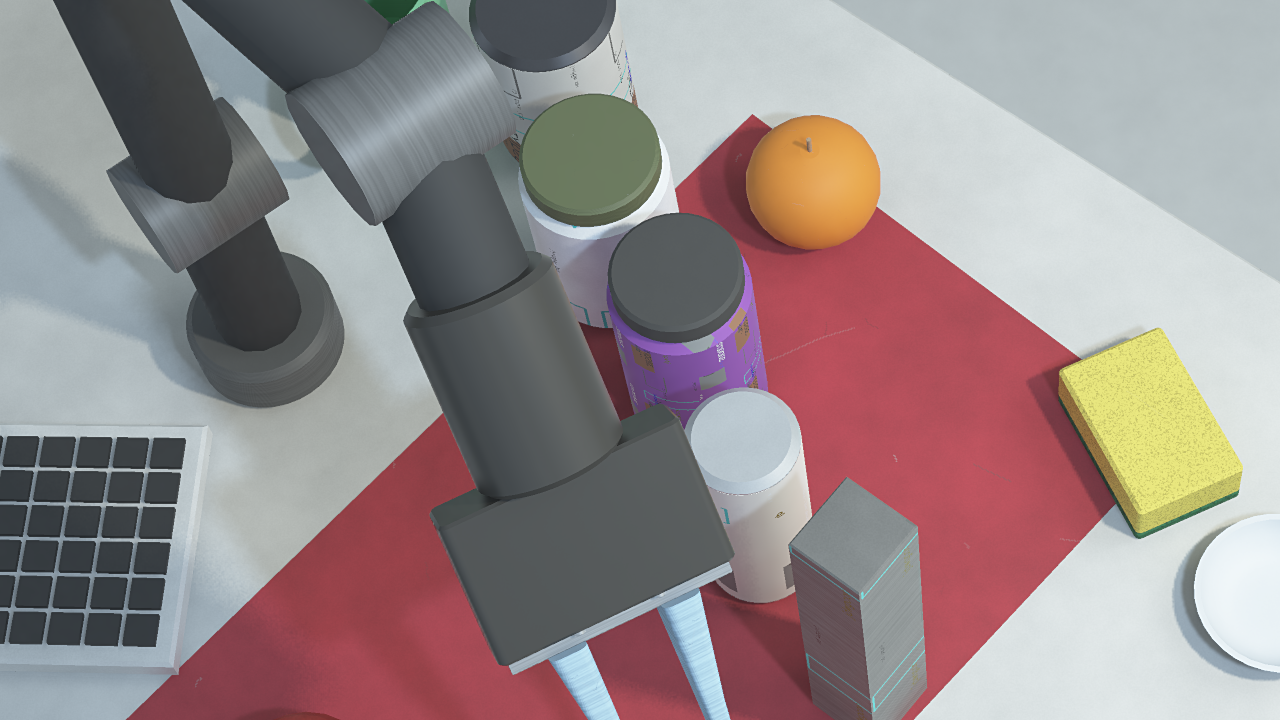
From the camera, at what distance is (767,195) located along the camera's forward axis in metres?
1.47

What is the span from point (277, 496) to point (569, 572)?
1.281 ft

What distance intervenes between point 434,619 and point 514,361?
383 mm

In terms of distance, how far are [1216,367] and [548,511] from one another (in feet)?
1.54

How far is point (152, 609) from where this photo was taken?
144.4 centimetres

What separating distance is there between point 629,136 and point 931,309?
187 mm

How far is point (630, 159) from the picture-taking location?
1412 millimetres

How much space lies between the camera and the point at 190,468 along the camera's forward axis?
58.21 inches

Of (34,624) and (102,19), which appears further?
(34,624)

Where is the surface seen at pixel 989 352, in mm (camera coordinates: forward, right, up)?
(1476, 174, 4)

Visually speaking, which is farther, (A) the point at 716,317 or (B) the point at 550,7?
(B) the point at 550,7

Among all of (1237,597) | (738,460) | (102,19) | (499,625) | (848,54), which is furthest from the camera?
(848,54)

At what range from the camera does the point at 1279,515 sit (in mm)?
1399

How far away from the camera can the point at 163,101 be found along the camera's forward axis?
1.28 meters

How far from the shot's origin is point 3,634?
144.5cm

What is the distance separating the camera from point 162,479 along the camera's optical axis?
147.4cm

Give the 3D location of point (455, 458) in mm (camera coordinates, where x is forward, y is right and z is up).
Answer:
(1481, -92, -49)
